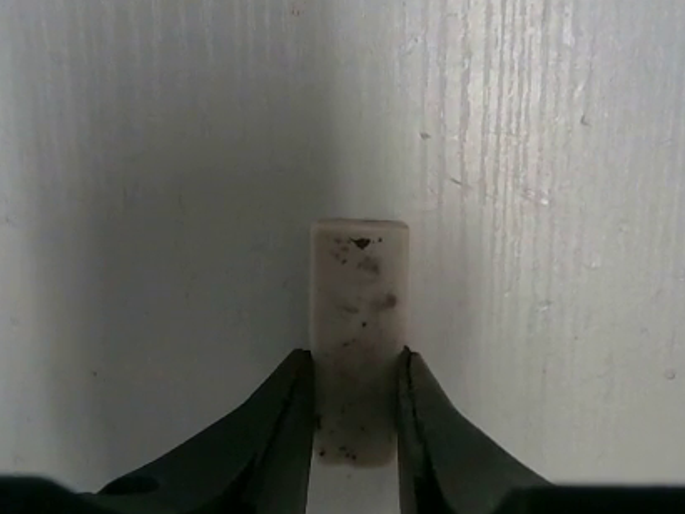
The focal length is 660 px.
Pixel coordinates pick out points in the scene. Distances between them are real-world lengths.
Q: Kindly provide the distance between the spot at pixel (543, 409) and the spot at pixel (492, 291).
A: around 0.033 meters
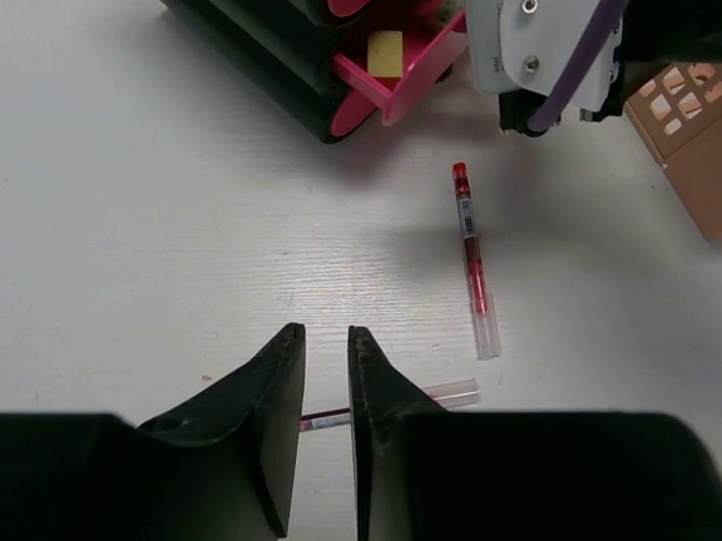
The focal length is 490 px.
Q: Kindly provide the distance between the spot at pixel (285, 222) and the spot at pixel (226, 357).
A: around 0.105 meters
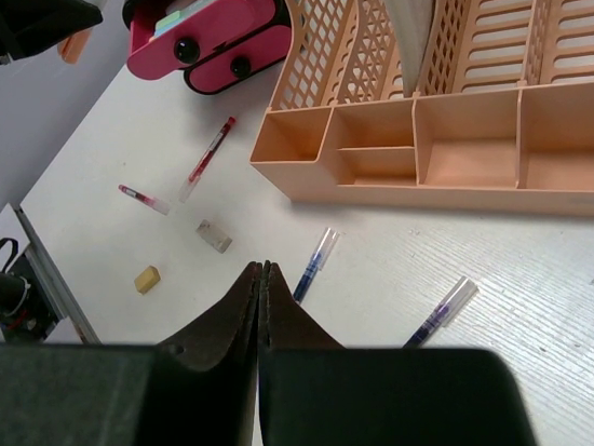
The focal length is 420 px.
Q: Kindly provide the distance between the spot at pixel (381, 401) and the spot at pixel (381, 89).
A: around 0.502 meters
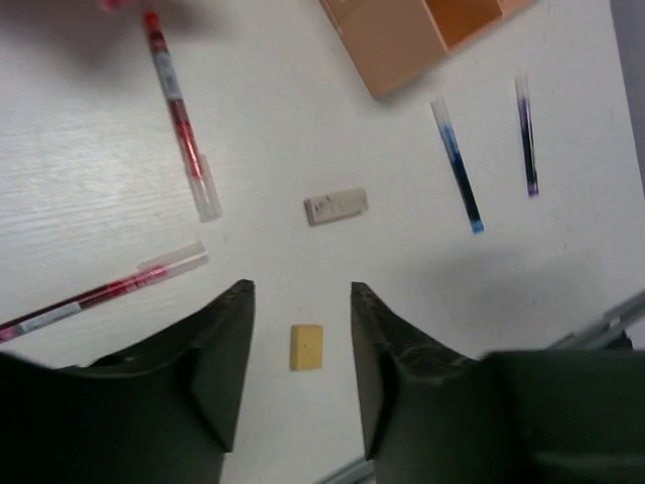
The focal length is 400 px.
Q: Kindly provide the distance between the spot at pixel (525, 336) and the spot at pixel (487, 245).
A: around 0.119 meters
